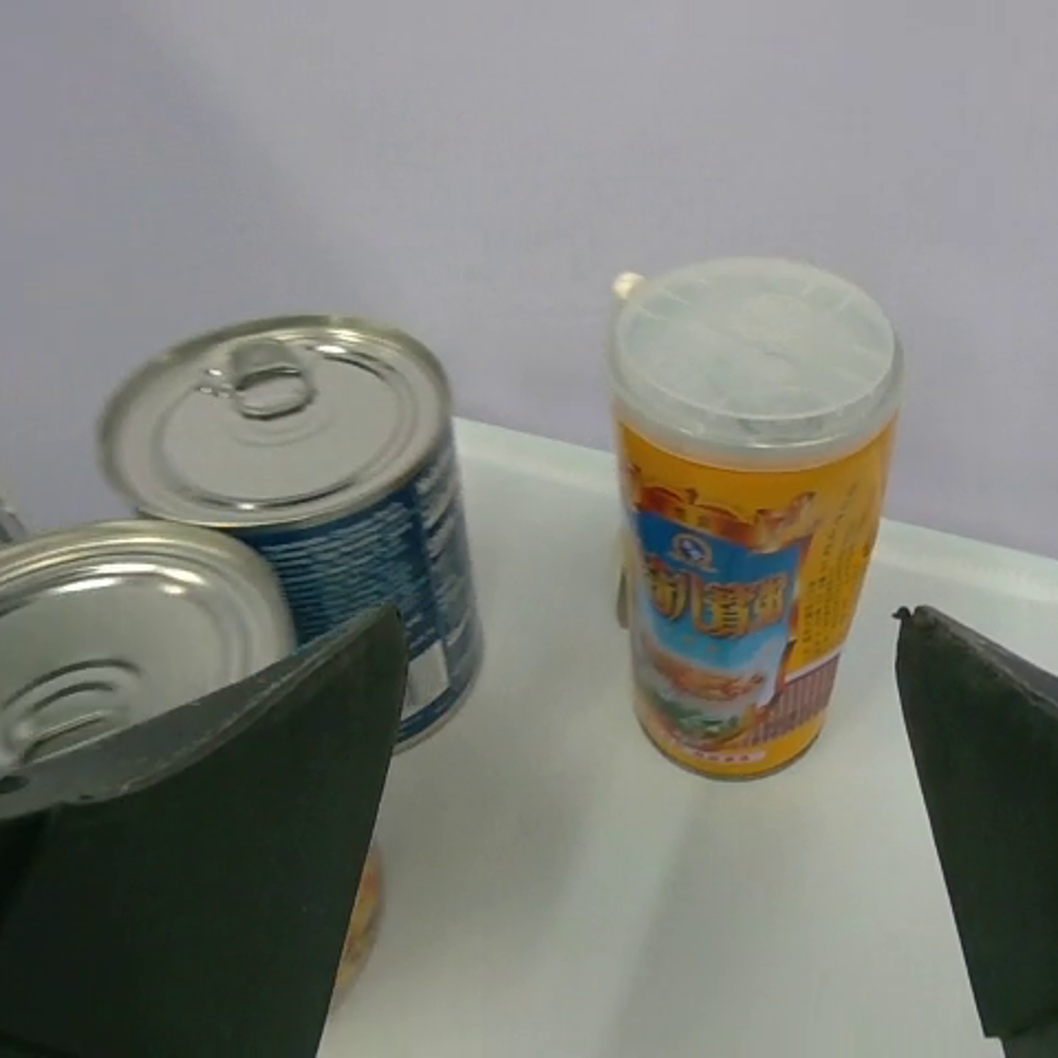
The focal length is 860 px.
Right or left: which direction should I push the translucent pale lid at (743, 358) to widen its gap from the photo's centre line?
=> right
Assuming grippers parked at each side edge of the image and the closer one picks things up, will the left gripper pick up the translucent pale lid?
=> no
